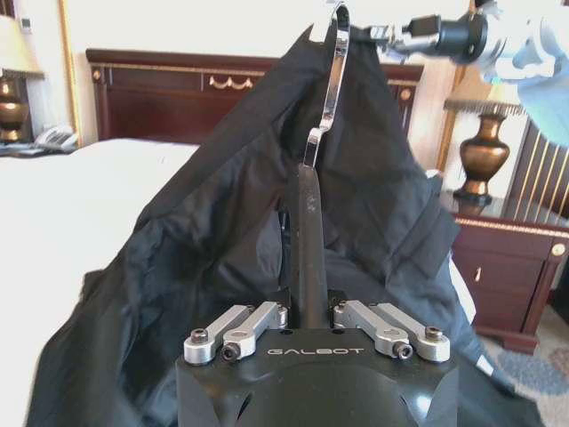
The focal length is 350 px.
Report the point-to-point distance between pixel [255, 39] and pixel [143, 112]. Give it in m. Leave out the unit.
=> 0.83
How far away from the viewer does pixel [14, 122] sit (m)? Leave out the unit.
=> 2.19
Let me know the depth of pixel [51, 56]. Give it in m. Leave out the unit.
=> 2.26
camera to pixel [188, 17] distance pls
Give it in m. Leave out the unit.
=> 2.00
